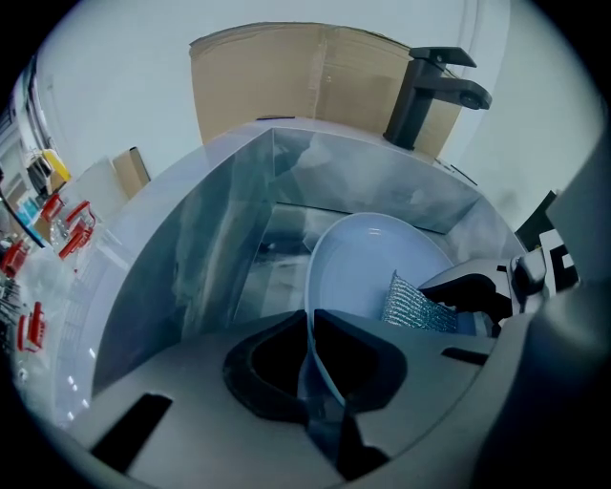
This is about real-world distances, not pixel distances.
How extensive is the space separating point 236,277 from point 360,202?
0.222 meters

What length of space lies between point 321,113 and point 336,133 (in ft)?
0.457

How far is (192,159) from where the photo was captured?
8.1 centimetres

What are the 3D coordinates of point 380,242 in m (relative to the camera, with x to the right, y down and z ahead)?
(0.104, 0.001, 0.193)

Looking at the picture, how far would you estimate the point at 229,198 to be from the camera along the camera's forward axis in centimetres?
10.0

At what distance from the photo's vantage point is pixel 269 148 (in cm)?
16.5

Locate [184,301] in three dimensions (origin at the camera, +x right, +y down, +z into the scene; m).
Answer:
(-0.068, 0.033, 0.062)

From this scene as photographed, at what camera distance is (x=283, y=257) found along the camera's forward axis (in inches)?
7.50

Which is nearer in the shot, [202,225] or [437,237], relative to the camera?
[202,225]

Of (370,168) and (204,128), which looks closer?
(370,168)

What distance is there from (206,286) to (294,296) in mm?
97

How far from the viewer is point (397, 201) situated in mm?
228

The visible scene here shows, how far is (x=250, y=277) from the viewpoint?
16.4cm

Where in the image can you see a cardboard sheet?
[285, 76]

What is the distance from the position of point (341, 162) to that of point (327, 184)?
0.041 metres

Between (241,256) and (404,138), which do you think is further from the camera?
(404,138)

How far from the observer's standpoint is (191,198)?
0.061 metres

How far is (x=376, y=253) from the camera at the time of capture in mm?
185

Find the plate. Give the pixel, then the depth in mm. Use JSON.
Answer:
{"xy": [368, 267], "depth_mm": 171}
